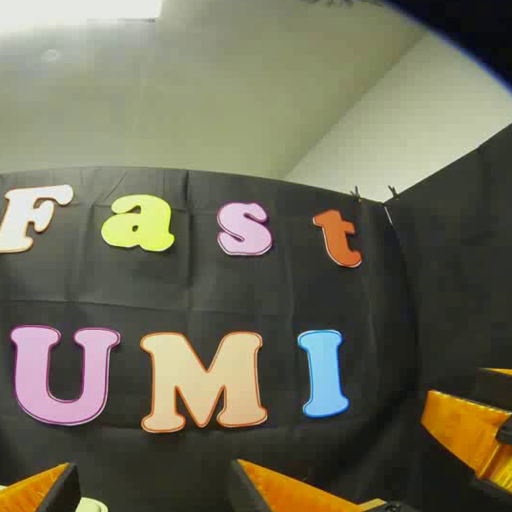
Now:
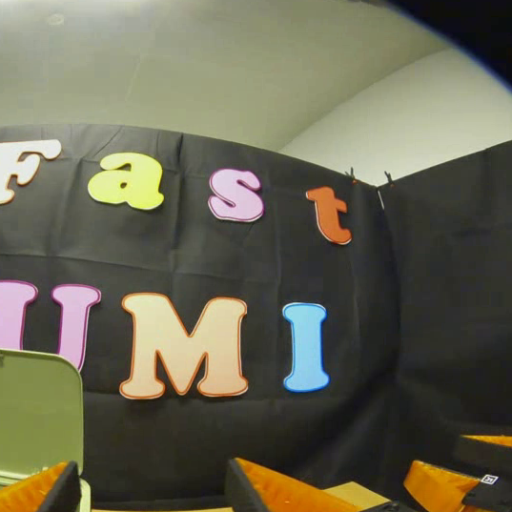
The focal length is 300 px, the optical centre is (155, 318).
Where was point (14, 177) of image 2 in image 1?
[31, 224]
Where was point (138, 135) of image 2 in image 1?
[146, 176]
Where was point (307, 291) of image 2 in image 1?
[321, 318]
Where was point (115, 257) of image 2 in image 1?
[132, 300]
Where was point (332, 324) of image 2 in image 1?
[348, 348]
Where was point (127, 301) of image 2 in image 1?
[145, 341]
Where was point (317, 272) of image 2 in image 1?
[330, 297]
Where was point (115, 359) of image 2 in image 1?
[136, 396]
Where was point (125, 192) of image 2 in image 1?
[137, 234]
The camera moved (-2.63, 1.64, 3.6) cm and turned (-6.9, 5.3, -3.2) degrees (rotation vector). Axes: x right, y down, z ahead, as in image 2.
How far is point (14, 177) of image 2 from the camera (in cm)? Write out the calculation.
Same point in image 1: (31, 224)
Lens distortion: too large to triangulate
Estimated depth ~ 72.6 cm
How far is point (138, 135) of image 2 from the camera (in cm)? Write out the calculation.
Same point in image 1: (146, 176)
Lens distortion: too large to triangulate
Estimated depth ~ 81.2 cm
